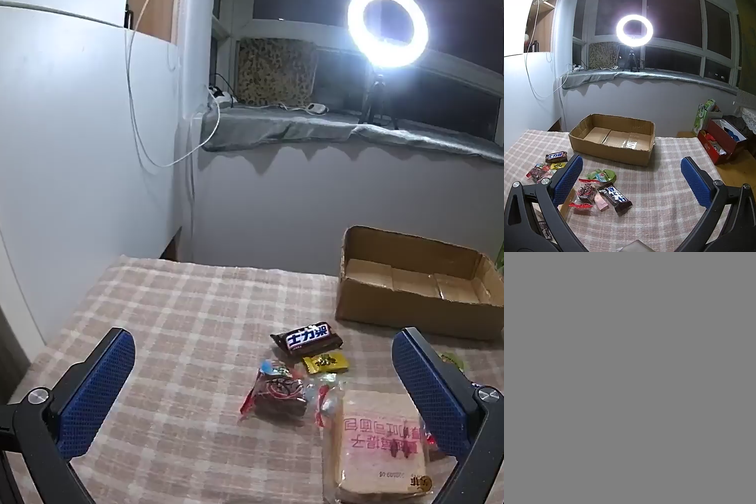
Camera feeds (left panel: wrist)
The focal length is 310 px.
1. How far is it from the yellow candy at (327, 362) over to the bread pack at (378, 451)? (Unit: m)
0.132 meters
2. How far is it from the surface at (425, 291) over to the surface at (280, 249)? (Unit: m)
0.526 meters
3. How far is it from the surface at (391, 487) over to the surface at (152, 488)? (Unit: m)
0.185 meters
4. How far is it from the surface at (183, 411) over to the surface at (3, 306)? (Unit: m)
0.215 meters
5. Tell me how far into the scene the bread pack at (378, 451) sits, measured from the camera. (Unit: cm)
Maybe 18.5 centimeters.
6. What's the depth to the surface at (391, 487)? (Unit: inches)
About 6.2 inches.
